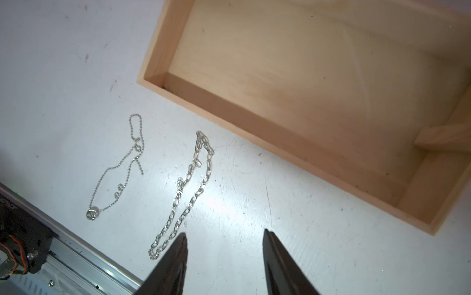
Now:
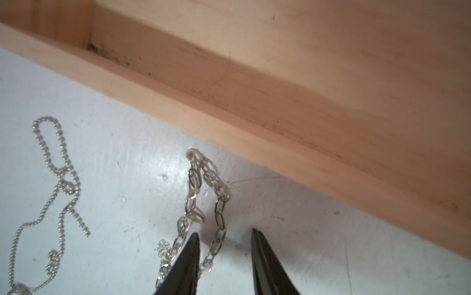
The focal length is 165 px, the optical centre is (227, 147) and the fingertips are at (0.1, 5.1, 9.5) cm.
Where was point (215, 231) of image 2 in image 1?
[206, 170]
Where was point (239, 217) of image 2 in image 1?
[217, 165]
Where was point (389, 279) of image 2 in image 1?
[286, 198]
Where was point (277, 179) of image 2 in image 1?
[234, 146]
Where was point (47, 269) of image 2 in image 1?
[114, 195]
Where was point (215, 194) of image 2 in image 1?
[208, 152]
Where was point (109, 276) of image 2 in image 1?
[148, 200]
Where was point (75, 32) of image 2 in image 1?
[159, 81]
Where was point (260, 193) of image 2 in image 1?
[227, 153]
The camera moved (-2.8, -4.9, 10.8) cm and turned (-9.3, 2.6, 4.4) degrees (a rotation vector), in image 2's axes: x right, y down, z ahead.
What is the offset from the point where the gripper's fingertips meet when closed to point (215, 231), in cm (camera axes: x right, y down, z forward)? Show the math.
In image 1: (206, 170)
Lens distortion: small
Corrected for the turn = (206, 170) rotated by (9.3, -2.6, -4.4) degrees = (199, 145)
Shift in y = 145 − 231 = -86 px
Pixels from centre = 145 − 147 = -2 px
Depth = (focal length × move down − pixels from centre × move ahead) ÷ shift = (165 × (-4.9) − (-2) × 10.8) ÷ (-86) = (-808.5 − (-21.6)) ÷ (-86) = -786.9 ÷ (-86) = 9.2 cm
Right of the camera ≈ -0.7 cm
Down from the camera ≈ 4.3 cm
Offset = (right, down, depth) − fingertips = (-0.7, 4.3, 9.2) − (0.1, 5.1, 9.5) = (-0.8, -0.8, -0.3) cm
Would closing now pinch that exact spot? yes
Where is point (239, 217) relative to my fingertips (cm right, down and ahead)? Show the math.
In image 1: (217, 165)
Lens distortion: small
Corrected for the turn = (217, 165) rotated by (9.3, -2.6, -4.4) degrees = (210, 139)
Shift in y = 139 − 217 = -78 px
Pixels from centre = 139 − 147 = -8 px
Depth = (focal length × move down − pixels from centre × move ahead) ÷ shift = (165 × (-4.9) − (-8) × 10.8) ÷ (-78) = (-808.5 − (-86.4)) ÷ (-78) = -722.1 ÷ (-78) = 9.3 cm
Right of the camera ≈ 0.7 cm
Down from the camera ≈ 3.7 cm
Offset = (right, down, depth) − fingertips = (0.7, 3.7, 9.3) − (0.1, 5.1, 9.5) = (0.6, -1.4, -0.2) cm
Would closing now pinch that exact spot? maybe
